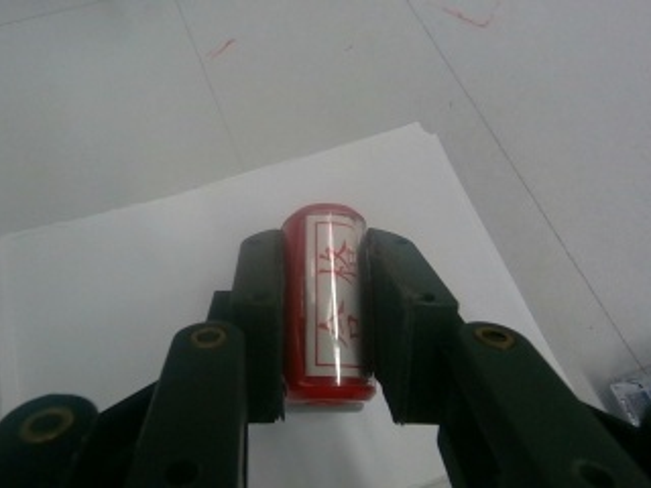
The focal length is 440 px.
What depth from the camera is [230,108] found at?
0.526 ft

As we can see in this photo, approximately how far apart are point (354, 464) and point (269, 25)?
162 mm

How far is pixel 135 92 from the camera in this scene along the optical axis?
0.518 feet

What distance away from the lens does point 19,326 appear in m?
0.122

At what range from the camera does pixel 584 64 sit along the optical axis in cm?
18.7

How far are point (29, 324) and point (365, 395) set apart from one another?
0.101 metres

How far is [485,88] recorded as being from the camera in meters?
0.177

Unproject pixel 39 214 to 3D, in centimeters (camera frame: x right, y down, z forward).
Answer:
(-9.4, -1.0, 13.6)

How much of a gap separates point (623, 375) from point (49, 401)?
0.154m

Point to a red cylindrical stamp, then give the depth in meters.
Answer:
(322, 306), 0.095 meters

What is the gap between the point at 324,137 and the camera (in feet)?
0.526

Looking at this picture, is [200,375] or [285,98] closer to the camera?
[200,375]

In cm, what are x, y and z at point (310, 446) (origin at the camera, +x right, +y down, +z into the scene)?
(-0.4, 5.5, 11.9)

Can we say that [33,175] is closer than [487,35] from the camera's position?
Yes

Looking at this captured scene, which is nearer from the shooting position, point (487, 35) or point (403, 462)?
point (403, 462)

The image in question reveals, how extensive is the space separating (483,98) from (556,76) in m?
0.034

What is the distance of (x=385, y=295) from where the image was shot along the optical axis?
0.089 metres

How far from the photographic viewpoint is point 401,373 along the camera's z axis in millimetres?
79
